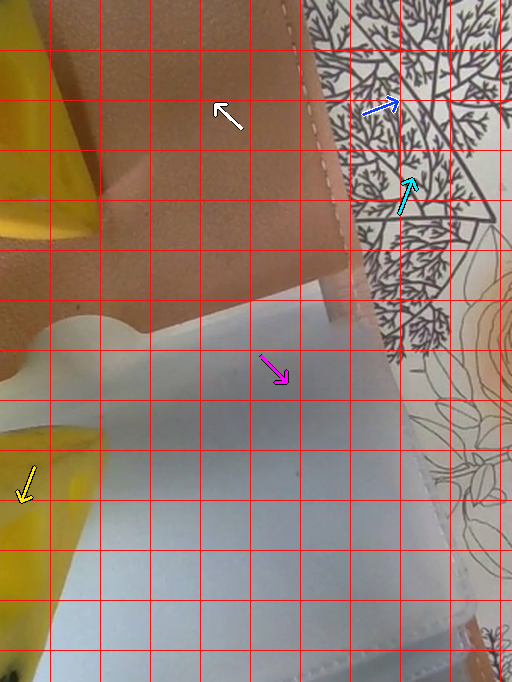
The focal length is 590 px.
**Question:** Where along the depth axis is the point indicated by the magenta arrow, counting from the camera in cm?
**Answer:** 10.9

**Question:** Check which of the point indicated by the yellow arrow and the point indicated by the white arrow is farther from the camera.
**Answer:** point indicated by the white arrow

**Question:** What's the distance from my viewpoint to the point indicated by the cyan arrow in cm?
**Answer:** 10.7

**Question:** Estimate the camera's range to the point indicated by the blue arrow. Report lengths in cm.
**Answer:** 10.3

